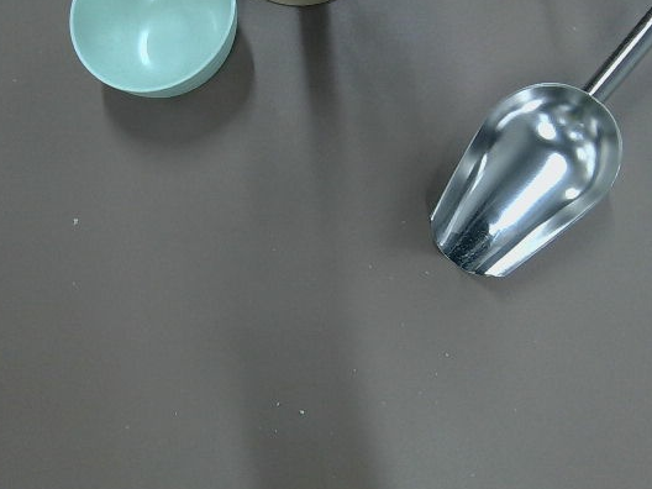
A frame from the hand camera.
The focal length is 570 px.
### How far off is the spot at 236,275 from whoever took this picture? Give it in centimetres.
Estimated at 45.9 centimetres.

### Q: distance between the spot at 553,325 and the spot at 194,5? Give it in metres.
About 0.387 metres, straight-line.

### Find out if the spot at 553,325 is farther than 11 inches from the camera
Yes.

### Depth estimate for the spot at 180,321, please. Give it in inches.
Maybe 18.1 inches.

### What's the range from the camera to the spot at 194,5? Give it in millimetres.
The camera is 478 millimetres from the spot at 194,5.

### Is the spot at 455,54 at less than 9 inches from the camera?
No.

